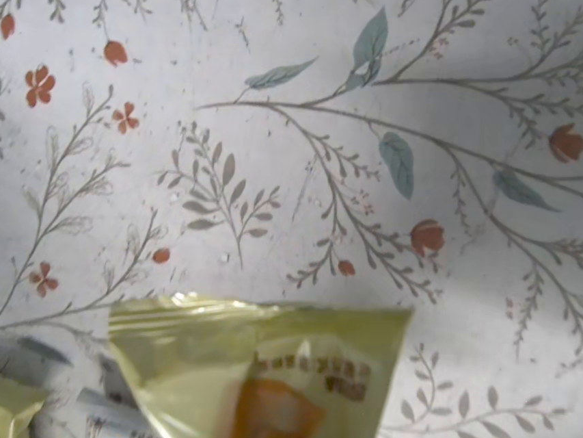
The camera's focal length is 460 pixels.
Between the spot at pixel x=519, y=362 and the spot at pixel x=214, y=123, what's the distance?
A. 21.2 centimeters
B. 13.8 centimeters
B.

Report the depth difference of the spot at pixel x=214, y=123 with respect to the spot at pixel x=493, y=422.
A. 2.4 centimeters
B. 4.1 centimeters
A.

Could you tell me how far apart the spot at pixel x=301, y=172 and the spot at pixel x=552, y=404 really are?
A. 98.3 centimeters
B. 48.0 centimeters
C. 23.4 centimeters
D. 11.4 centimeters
D.

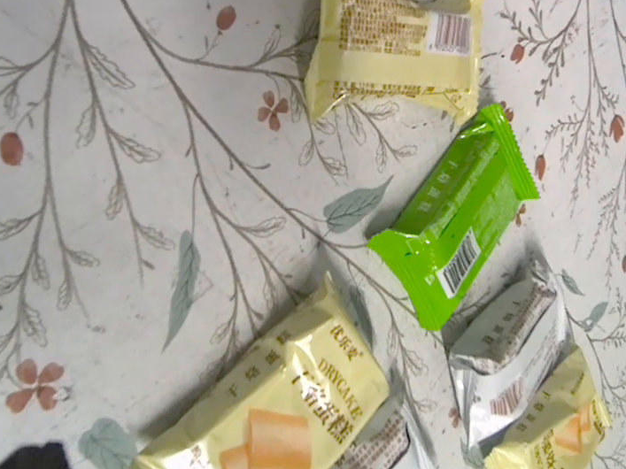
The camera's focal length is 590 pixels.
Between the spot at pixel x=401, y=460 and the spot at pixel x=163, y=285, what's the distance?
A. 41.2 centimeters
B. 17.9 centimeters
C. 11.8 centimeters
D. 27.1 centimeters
C.

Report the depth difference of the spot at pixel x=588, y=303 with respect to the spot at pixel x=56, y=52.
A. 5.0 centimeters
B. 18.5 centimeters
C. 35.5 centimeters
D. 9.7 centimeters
B.

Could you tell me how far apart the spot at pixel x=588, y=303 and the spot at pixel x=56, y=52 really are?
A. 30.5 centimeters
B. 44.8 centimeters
A.

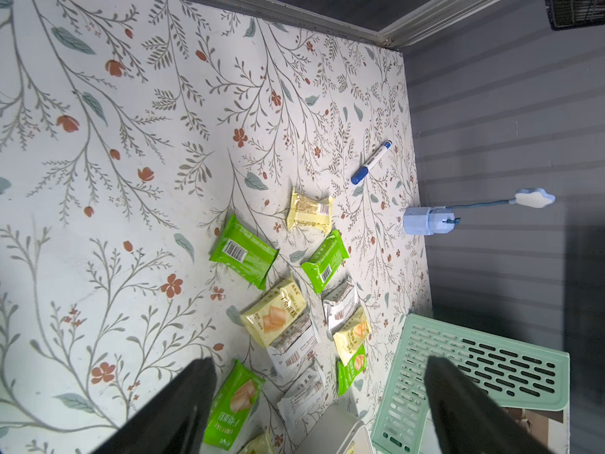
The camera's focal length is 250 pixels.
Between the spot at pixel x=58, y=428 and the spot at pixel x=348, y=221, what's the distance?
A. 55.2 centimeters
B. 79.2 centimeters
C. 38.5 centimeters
C.

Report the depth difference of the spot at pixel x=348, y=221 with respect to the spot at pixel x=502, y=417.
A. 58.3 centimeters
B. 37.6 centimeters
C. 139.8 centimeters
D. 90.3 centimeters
B.

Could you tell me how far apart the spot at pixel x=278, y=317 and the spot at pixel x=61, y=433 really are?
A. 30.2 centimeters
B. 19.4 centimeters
B.

